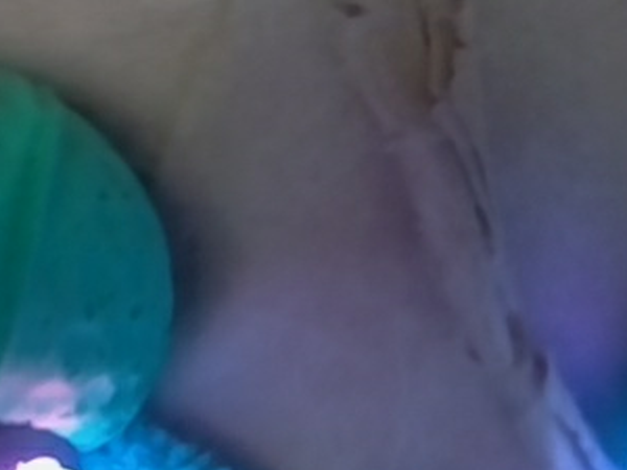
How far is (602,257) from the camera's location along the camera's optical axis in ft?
0.232

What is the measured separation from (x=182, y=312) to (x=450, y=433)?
1.31 inches

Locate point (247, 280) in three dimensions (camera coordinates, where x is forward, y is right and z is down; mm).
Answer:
(74, -7, 5)

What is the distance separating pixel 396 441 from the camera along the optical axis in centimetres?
8.0

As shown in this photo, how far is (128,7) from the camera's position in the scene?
0.066 m

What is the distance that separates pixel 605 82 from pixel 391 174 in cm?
2.2

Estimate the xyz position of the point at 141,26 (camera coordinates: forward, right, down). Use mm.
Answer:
(66, -17, -20)

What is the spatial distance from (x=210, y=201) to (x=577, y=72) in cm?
3.9

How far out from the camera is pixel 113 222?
0.068 meters

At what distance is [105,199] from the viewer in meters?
0.067

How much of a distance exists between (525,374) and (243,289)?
0.032 metres

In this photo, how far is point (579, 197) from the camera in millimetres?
69

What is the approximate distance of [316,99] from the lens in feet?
0.219

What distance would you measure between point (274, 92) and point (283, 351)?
0.094ft

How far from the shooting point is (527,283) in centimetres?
7.2

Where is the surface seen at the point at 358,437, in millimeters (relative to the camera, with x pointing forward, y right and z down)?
(80, 5, 23)

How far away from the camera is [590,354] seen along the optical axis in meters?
0.074
